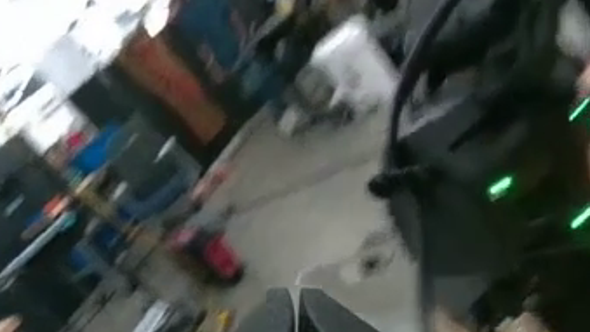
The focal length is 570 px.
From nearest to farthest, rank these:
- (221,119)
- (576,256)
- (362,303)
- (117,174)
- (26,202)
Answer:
(576,256) → (362,303) → (26,202) → (117,174) → (221,119)

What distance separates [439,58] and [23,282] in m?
3.125

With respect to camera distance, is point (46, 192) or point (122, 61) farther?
point (122, 61)

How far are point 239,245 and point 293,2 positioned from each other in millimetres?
2063

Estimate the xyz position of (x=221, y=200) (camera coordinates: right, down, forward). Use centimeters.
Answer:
(-65.6, 31.2, 495.9)

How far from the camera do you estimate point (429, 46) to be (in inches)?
12.00

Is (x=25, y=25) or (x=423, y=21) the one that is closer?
(x=423, y=21)

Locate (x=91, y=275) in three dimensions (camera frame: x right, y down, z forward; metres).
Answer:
(-1.441, 0.773, 3.824)

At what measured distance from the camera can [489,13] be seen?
28.8cm

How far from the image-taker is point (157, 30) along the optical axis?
195.08 inches

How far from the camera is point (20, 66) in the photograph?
4610mm

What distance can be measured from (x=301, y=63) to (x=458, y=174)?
4.606m

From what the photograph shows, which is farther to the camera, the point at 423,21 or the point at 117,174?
the point at 117,174

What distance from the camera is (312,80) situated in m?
4.743

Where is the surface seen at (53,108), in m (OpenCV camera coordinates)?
(-2.066, -0.491, 4.688)

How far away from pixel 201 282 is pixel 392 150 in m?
3.350

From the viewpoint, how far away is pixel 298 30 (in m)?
4.722

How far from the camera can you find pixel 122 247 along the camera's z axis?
354.0 centimetres

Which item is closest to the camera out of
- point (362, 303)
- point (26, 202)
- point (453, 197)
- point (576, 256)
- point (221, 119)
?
point (453, 197)

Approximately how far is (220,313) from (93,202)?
3.190 ft

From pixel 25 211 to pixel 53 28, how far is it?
91.41 inches

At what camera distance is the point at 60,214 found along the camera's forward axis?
10.041ft

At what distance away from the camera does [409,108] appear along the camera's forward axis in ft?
0.896
